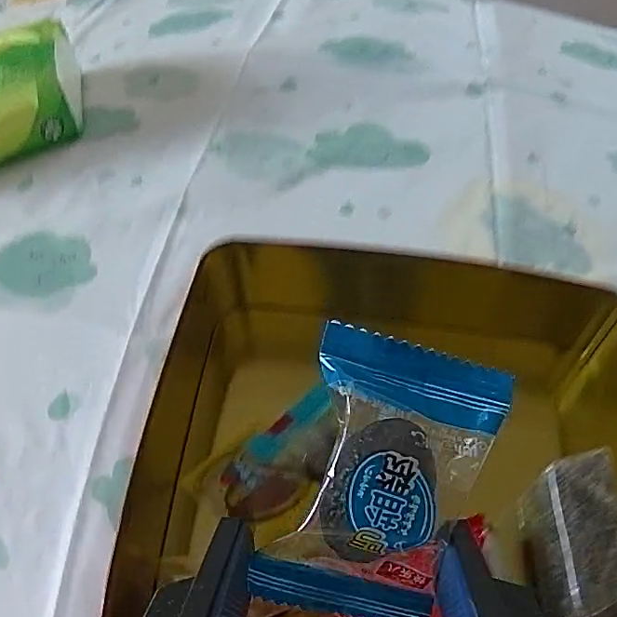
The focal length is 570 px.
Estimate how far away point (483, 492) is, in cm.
22.3
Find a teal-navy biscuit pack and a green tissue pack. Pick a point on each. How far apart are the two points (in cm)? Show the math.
Teal-navy biscuit pack: at (419, 414), depth ≈ 12.5 cm
Green tissue pack: at (0, 99), depth ≈ 27.1 cm
Offset in the image plane ≈ 29.2 cm
Depth offset = 27.1 - 12.5 = 14.6 cm
Distance = √(offset in the image plane² + depth offset²) = √(29.2² + 14.6²) = 32.6 cm
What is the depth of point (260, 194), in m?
0.29
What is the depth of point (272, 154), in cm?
30.8
